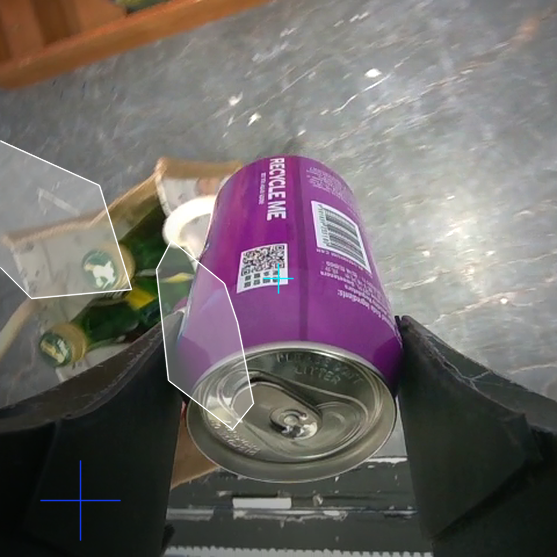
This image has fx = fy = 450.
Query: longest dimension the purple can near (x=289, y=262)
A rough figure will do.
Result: 4 inches
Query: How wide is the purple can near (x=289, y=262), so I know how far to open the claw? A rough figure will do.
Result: 2 inches
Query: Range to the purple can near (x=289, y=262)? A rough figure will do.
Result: 5 inches
